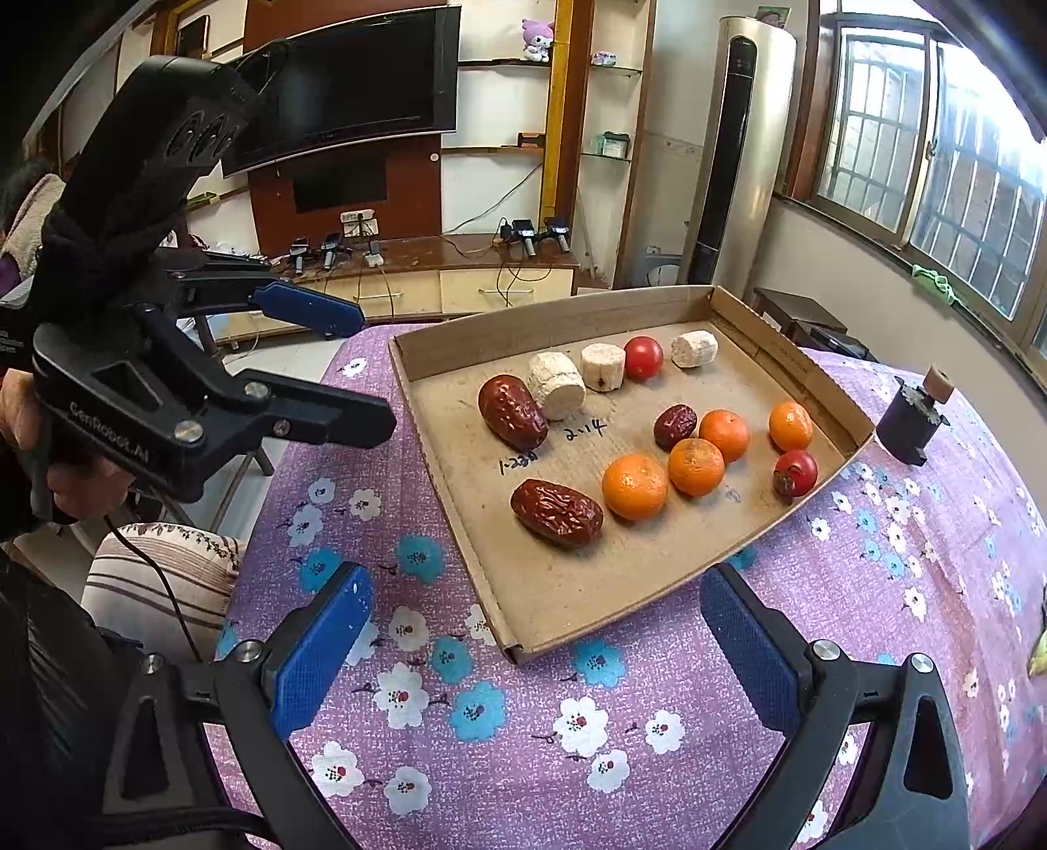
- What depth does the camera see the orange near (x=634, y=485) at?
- 7.4 in
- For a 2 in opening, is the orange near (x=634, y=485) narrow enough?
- Yes
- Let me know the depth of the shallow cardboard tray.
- 6.8 in
